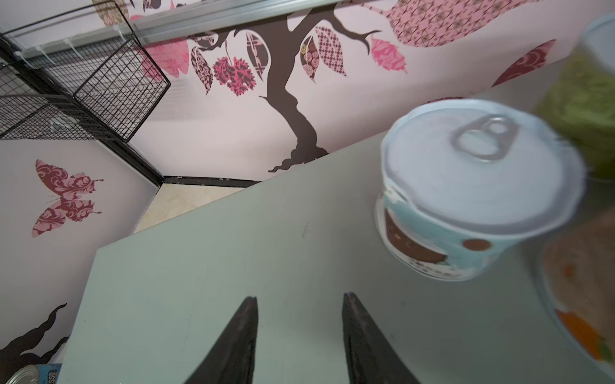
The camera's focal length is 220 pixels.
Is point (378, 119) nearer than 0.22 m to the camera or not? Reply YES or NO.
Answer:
NO
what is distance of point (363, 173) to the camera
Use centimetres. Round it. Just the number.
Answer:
18
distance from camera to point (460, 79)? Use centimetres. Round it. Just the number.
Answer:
36
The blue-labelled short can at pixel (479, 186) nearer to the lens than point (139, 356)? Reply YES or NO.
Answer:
YES
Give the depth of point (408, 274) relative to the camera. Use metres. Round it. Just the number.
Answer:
0.13
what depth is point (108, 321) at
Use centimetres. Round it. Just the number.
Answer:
16
